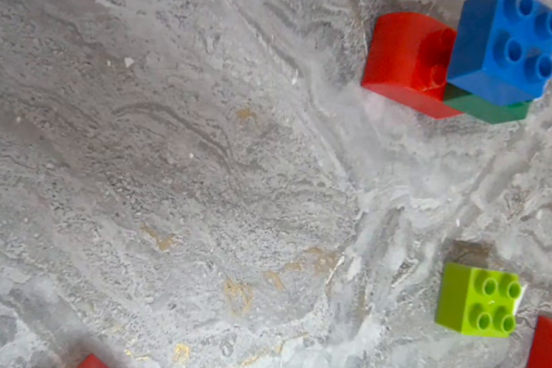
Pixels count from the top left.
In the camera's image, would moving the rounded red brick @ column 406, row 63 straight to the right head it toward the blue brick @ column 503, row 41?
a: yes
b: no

a

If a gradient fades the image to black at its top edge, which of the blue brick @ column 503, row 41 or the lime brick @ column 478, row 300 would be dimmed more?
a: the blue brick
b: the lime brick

a

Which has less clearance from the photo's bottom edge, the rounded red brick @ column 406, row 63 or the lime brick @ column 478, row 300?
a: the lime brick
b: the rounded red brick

a

